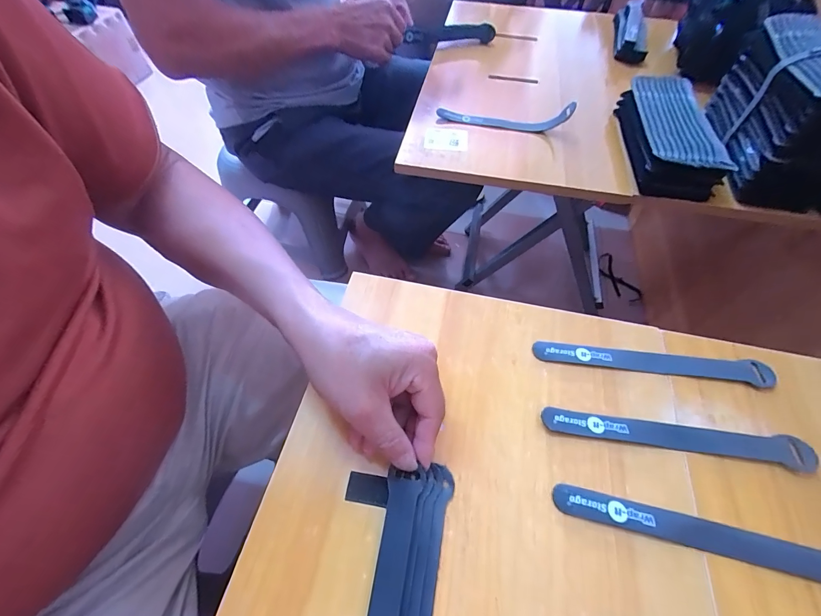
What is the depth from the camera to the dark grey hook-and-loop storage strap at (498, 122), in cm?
51.9
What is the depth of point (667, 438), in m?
0.28
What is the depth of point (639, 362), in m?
0.31
